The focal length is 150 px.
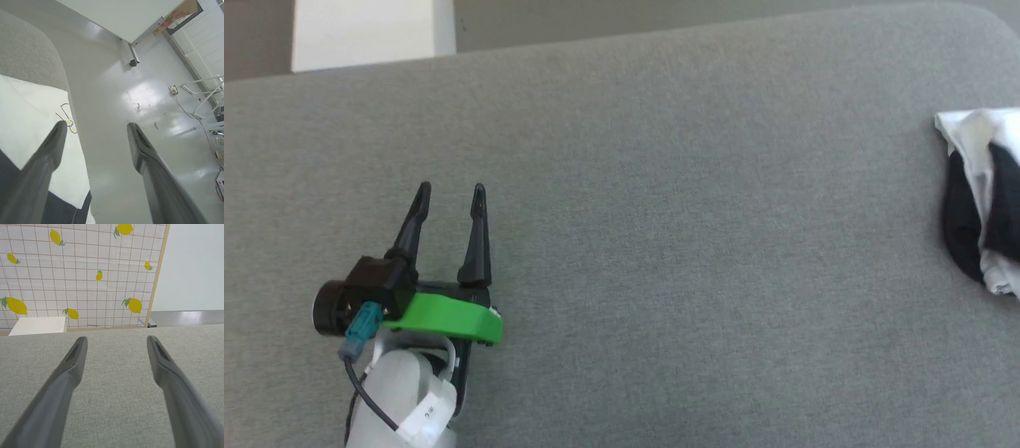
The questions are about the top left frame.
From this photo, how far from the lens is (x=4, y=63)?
0.210m

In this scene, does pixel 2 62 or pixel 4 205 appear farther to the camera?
pixel 2 62

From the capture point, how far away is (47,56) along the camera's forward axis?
30.0 centimetres

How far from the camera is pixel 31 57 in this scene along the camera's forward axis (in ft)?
0.855

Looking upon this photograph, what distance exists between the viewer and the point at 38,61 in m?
0.270

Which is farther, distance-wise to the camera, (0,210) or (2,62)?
(2,62)

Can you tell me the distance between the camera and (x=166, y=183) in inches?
2.63

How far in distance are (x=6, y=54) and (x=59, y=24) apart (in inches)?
34.83

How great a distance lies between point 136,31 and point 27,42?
1.114 meters

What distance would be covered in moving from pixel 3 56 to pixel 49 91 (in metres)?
0.088

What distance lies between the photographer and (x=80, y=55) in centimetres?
97.9

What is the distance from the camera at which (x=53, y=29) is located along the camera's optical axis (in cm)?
89.3

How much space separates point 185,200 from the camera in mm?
60

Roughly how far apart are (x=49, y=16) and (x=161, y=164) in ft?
3.669

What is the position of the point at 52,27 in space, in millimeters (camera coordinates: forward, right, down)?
(890, -358, -519)

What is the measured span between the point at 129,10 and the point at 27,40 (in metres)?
0.957

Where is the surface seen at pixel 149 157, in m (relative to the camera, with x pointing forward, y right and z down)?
(0.080, 0.019, 0.023)

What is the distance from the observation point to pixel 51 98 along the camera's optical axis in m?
0.258

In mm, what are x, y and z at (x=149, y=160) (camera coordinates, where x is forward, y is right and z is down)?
(78, 18, 24)

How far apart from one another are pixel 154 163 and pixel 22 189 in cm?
6.0

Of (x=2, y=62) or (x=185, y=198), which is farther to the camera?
(x=2, y=62)
